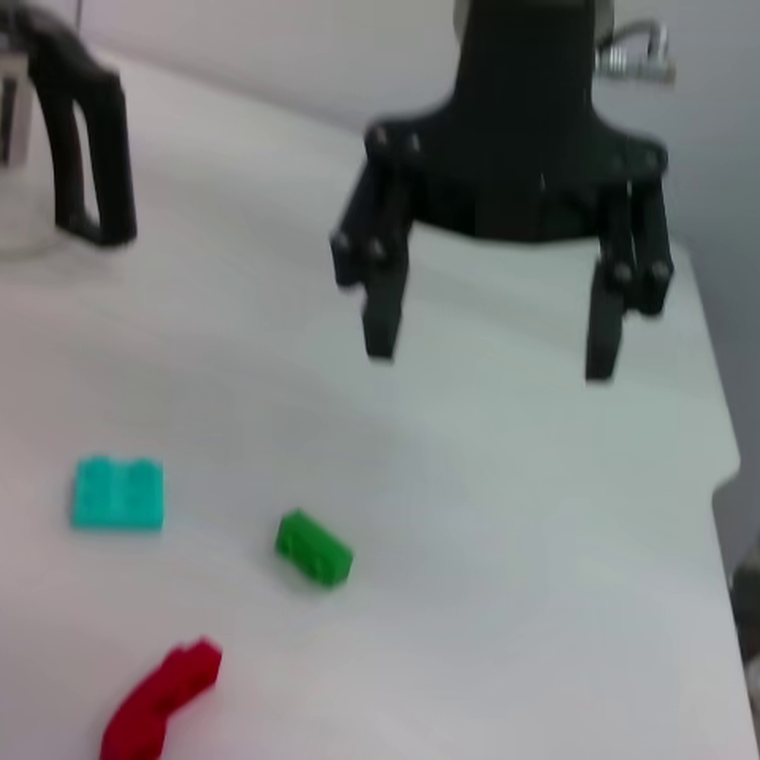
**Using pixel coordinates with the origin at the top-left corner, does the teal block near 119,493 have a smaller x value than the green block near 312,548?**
Yes.

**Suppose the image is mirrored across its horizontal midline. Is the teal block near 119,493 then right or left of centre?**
Left.

